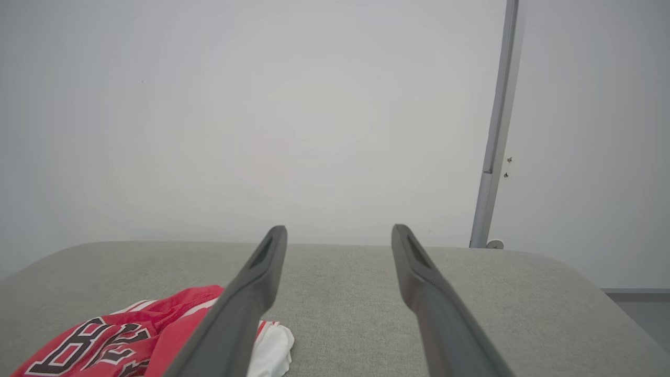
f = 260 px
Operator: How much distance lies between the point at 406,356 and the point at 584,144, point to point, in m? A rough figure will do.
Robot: 0.69
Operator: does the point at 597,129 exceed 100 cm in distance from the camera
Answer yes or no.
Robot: No.
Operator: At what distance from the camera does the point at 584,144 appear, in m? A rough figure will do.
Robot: 0.61
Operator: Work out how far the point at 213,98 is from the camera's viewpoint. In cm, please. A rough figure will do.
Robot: 59
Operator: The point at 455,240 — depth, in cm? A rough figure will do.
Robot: 66
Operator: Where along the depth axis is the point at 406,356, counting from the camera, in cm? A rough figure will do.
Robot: 28
